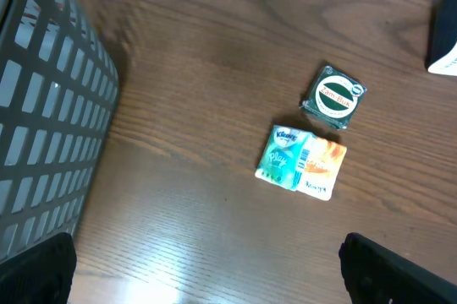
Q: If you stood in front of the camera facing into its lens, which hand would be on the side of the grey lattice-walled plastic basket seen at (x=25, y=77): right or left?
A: right
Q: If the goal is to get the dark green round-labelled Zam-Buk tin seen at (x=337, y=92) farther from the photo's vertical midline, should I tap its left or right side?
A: left
